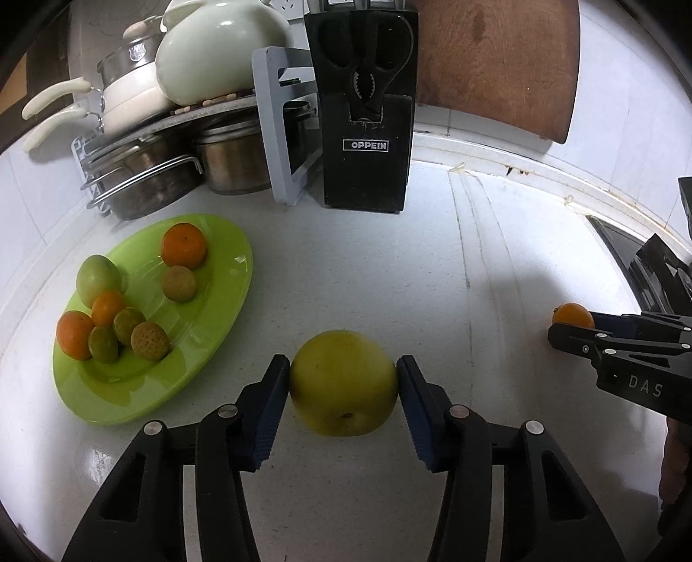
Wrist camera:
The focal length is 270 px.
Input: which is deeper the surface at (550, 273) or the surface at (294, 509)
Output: the surface at (550, 273)
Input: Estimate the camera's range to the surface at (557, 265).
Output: 0.205 m
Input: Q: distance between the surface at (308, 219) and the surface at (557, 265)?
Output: 0.260 m
